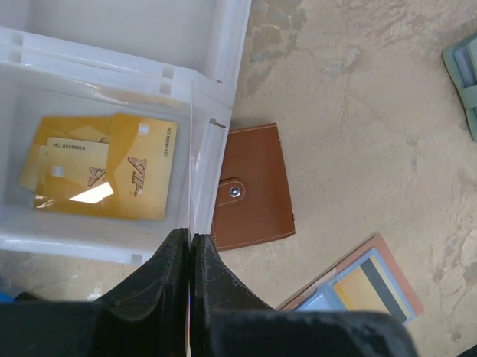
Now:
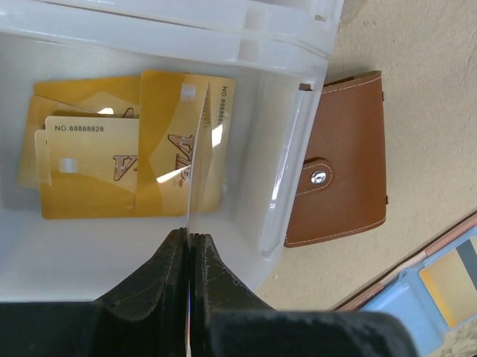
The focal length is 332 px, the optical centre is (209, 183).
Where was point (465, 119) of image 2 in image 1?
[348, 162]
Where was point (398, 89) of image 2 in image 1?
[294, 137]
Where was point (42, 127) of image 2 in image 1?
[44, 144]
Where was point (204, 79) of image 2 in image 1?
[155, 122]
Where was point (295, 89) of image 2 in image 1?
[207, 122]
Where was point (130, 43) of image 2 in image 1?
[100, 81]
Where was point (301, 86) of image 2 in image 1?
[210, 120]
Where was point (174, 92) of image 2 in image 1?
[134, 128]
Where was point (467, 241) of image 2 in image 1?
[368, 260]
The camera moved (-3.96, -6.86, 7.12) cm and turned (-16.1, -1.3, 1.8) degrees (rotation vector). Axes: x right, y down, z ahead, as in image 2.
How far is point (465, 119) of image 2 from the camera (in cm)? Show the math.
Same point in image 1: (348, 162)
Lens distortion: small
With the camera's turn undone = (348, 162) rotated by (16.1, 1.3, -1.8) degrees = (364, 58)
Disparity in x = 364 − 465 = -101 px
Pixels from centre = 364 − 209 = 155 px
Depth = (focal length × move right − pixels from centre × move ahead) / disparity = (332 × (-3.96) − 155 × 7.12) / (-101) = (-1314.72 − 1103.6) / (-101) = -2418.32 / (-101) = 23.9 cm
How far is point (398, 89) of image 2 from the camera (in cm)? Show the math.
Same point in image 1: (294, 137)
Lens distortion: small
With the camera's turn undone = (294, 137) rotated by (16.1, 1.3, -1.8) degrees = (307, 31)
Disparity in x = 307 − 398 = -91 px
Pixels from centre = 307 − 209 = 98 px
Depth = (focal length × move right − pixels from centre × move ahead) / disparity = (332 × (-3.96) − 98 × 7.12) / (-91) = (-1314.72 − 697.76) / (-91) = -2012.48 / (-91) = 22.1 cm
